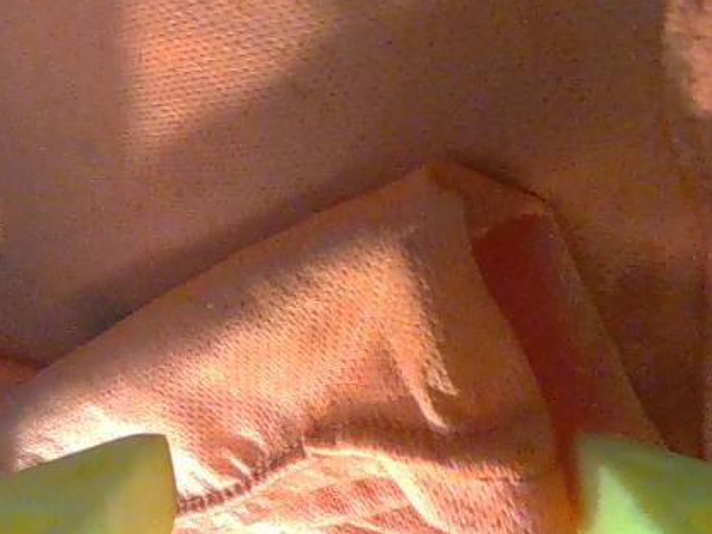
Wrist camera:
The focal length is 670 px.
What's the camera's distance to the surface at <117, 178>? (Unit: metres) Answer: It's 0.140 m away.
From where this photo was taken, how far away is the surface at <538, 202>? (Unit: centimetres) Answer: The surface at <538, 202> sits about 9.4 cm away.
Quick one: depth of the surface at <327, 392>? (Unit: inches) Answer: It's roughly 4.0 in from the lens.
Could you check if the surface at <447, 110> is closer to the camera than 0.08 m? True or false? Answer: false
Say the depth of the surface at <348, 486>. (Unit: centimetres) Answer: Roughly 11.9 cm from the viewpoint.
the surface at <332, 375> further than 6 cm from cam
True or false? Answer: true
